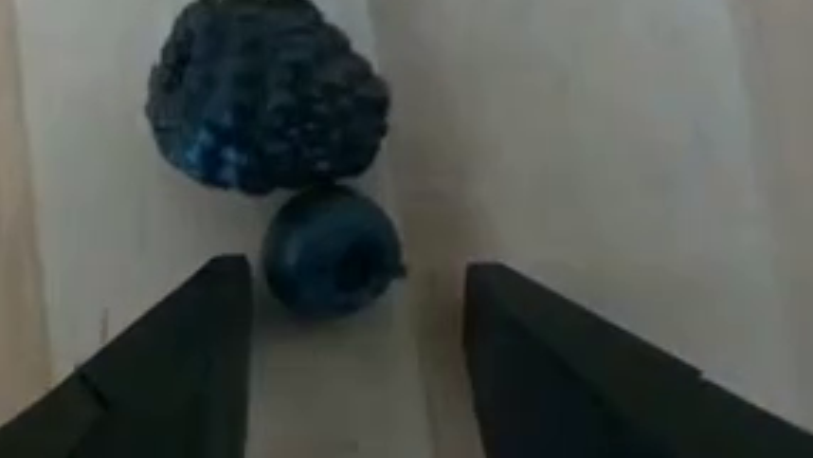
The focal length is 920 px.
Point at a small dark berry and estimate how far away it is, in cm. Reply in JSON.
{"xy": [331, 248], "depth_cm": 10.2}
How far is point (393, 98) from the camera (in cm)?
11.3
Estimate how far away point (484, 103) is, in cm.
11.4
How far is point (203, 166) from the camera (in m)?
0.098
